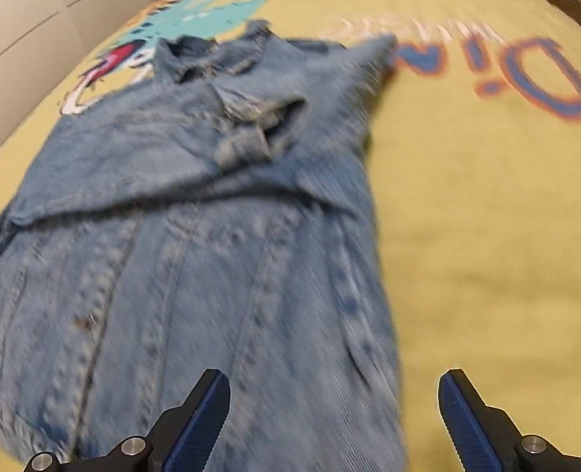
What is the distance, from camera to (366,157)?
25.1 centimetres

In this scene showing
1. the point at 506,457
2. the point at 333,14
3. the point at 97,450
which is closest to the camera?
the point at 506,457

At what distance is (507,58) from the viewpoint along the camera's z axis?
32.5 centimetres

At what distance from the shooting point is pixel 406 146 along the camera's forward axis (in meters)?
0.250

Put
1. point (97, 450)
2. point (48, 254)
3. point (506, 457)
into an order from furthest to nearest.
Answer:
point (48, 254)
point (97, 450)
point (506, 457)

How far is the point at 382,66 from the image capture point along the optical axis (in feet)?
0.972

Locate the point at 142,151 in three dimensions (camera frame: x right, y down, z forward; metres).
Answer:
(-0.146, -0.085, 0.316)

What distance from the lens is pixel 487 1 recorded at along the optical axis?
503 mm

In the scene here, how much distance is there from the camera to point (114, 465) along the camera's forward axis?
61mm

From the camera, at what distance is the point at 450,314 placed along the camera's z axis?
0.555ft

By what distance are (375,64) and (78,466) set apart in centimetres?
33.1

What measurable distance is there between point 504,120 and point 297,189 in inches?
7.53

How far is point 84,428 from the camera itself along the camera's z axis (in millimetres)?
177

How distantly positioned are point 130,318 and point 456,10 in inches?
24.98

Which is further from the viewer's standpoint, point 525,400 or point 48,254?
point 48,254

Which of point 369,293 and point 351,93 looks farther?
point 351,93

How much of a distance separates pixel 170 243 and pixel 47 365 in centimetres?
14.8

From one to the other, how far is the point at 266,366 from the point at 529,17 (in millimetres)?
703

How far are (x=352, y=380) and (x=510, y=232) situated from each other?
0.136 metres

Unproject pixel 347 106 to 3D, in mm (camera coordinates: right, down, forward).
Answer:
(41, -99, 251)

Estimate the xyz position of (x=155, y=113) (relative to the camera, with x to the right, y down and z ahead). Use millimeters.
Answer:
(-146, -132, 338)

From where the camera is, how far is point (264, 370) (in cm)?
17.3

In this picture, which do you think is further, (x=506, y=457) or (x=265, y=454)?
(x=265, y=454)
